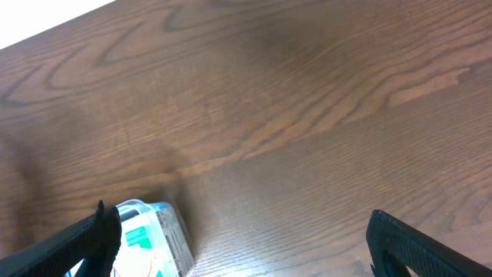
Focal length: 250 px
[INFO] sideways and up-down TCP shift to the container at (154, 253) (inches): left 4.4, down 7.4
[INFO] the container camera depth (inches): 12.1
